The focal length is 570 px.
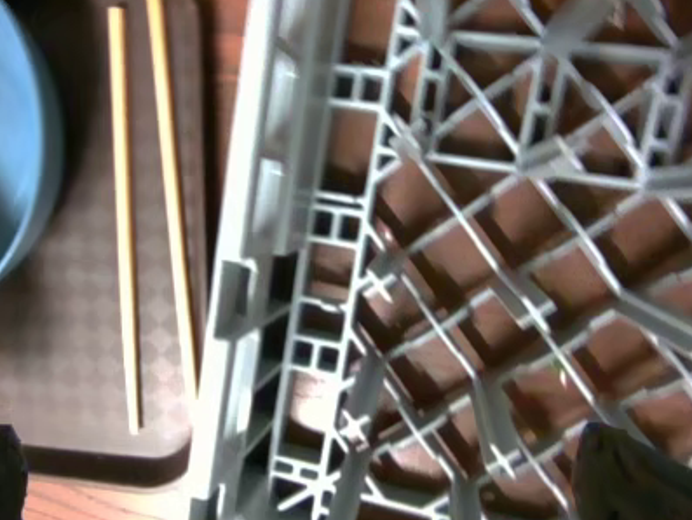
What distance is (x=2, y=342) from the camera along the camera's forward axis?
0.330m

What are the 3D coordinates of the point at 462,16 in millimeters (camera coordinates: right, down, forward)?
(53, -112, 267)

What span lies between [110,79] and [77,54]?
0.026 metres

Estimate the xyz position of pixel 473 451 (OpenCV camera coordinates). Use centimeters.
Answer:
(6.4, 9.7, 29.4)

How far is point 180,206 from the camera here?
0.298 meters

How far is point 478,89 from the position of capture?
0.257 meters

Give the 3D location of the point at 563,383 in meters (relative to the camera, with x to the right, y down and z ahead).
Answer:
(0.105, 0.060, 0.285)

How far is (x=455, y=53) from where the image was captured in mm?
269

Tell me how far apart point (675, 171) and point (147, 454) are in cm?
30.0

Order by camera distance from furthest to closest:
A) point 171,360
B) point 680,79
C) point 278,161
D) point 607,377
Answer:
point 171,360 → point 607,377 → point 680,79 → point 278,161

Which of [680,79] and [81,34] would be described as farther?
[81,34]

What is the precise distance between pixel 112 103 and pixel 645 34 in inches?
10.31

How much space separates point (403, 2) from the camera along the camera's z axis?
26.5 centimetres

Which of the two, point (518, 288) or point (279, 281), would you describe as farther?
point (279, 281)

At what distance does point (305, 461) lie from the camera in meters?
0.297

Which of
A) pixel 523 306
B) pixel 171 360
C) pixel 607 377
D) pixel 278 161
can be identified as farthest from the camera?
pixel 171 360

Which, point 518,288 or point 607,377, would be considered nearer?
point 518,288

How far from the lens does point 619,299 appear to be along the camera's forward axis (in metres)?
0.270

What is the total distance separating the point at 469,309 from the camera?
27.6cm

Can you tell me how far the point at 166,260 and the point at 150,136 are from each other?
0.068m

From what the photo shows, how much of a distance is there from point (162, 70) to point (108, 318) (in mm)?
143

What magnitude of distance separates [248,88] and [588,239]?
161 mm

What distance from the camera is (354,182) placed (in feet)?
0.944
